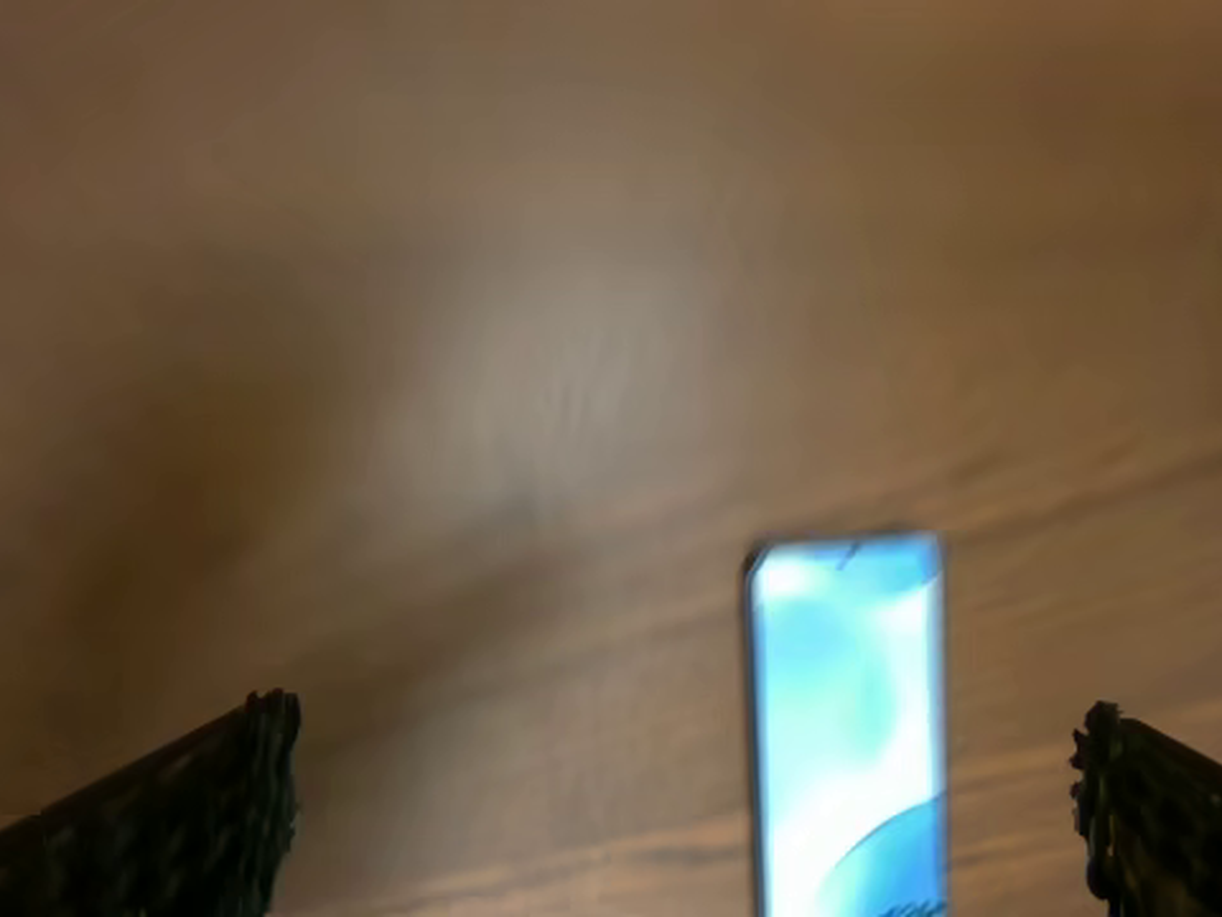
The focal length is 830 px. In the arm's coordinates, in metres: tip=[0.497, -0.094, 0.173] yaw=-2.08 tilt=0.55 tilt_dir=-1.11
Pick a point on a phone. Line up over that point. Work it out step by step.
Phone: pixel (841, 594)
Going straight down, the gripper lands at: (504, 557)
Gap right in the image ≈ 0.118 m
Gap up in the image ≈ -0.015 m
Image right, in the arm's axes = (cos(yaw), sin(yaw)) = (cos(-2.08), sin(-2.08)) = (-0.487, -0.873)
Image up, in the arm's axes = (-sin(yaw), cos(yaw)) = (0.873, -0.487)
Move = gap right × image right + gap up × image up = 0.118 × (-0.487, -0.873) + (-0.015) × (0.873, -0.487) = (-0.071, -0.096) m
New position = tip + move = (0.497, -0.094) + (-0.071, -0.096) = (0.426, -0.190) m
Distance to move = √((-0.071)² + (-0.096)²) = 0.119 m
Lined up to begin with (within 0.02 m)? 0.119 ≥ 0.02, so no
